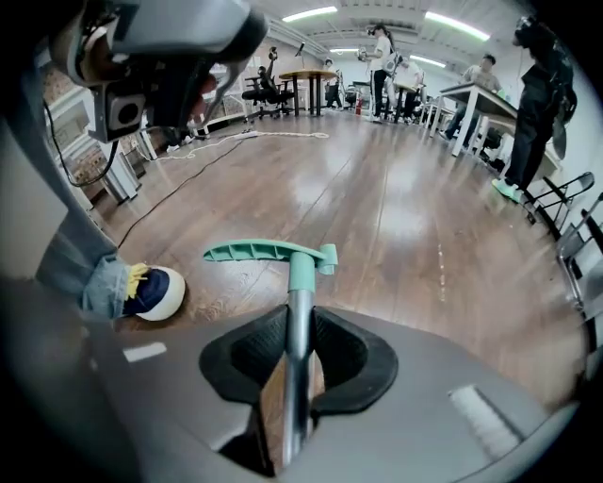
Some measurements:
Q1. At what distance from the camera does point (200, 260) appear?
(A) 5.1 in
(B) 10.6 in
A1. B

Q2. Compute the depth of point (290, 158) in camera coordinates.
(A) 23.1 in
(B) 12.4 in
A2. A

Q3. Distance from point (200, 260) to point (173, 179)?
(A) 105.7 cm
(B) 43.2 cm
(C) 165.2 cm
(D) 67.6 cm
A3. D

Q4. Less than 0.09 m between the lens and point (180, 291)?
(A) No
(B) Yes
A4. A

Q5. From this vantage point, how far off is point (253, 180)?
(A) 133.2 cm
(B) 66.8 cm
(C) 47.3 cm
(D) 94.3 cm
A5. C

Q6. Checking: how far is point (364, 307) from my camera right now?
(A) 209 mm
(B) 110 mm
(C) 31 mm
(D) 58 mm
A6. A

